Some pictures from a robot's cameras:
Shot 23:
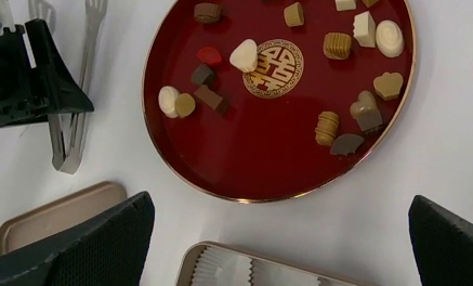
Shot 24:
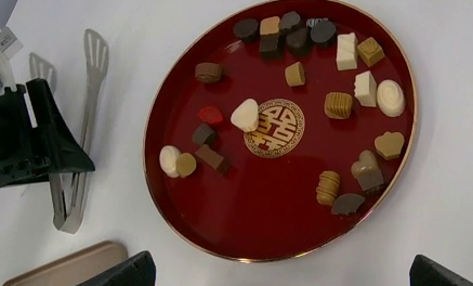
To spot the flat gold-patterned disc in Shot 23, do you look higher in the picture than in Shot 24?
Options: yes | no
yes
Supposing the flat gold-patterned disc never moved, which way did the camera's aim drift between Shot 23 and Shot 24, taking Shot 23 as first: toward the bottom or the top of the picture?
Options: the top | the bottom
the top
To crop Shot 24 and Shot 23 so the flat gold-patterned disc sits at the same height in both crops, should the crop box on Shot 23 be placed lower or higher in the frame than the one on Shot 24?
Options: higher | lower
higher
